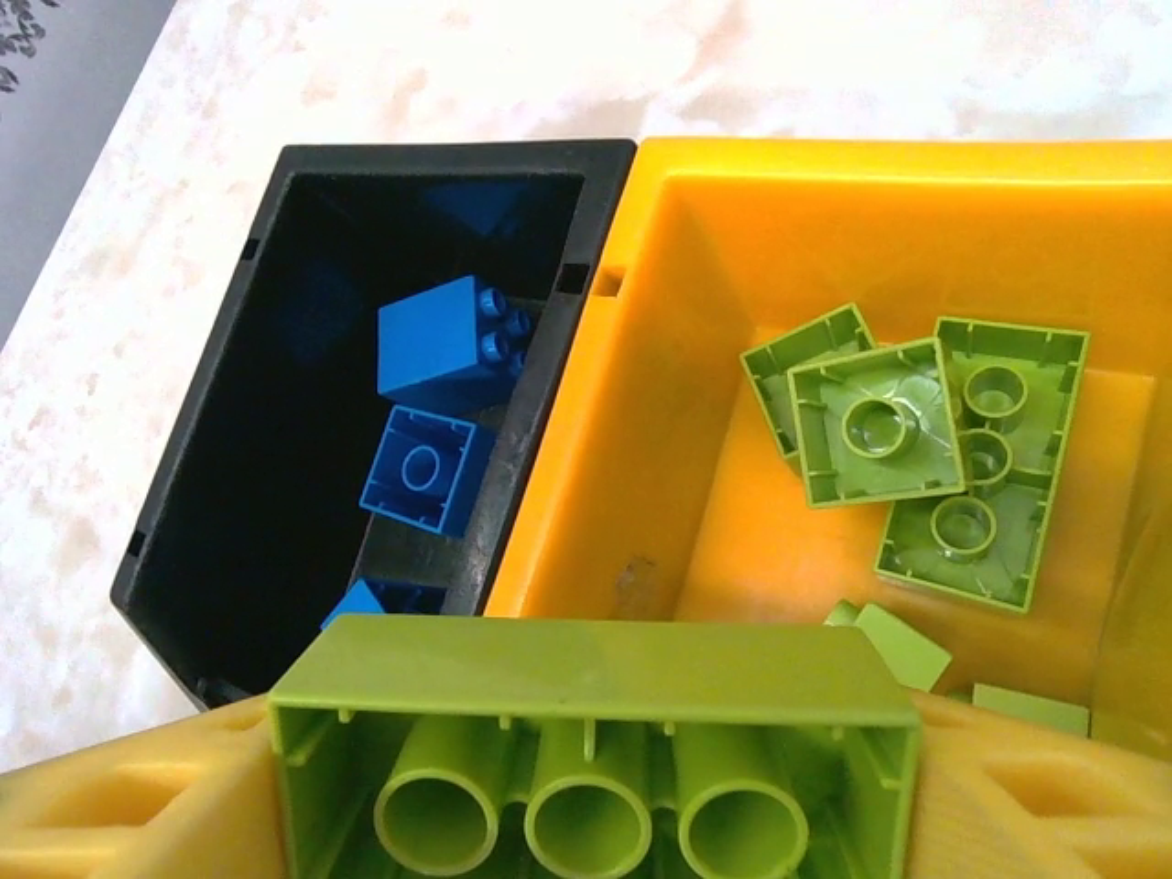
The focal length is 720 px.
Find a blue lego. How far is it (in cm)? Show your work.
Pixel: (429, 467)
Edges: (410, 523), (445, 418)
Apparent size = sqrt((445 - 410)^2 + (523 - 418)^2) = 111 px
Real size: about 3.1 cm
Depth = focal length * real size / apparent size = 720 * 3.1 / 111 = 20.1 cm
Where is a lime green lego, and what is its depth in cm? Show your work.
Pixel: (449, 746)
Edges: (275, 747), (918, 747)
Apparent size = 918 - 275 = 643 px
Real size: about 6.5 cm
Depth = focal length * real size / apparent size = 720 * 6.5 / 643 = 7.3 cm
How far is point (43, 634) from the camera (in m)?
0.34
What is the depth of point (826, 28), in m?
0.23
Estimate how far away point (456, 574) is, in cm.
14.9
